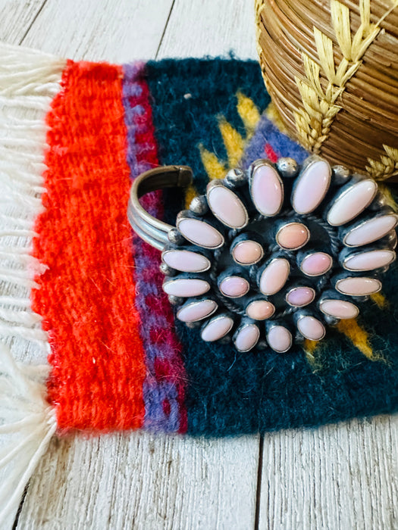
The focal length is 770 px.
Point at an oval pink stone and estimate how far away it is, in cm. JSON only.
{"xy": [311, 187], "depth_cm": 17.0}
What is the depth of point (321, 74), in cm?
18.7
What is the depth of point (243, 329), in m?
0.194
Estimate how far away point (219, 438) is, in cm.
19.3
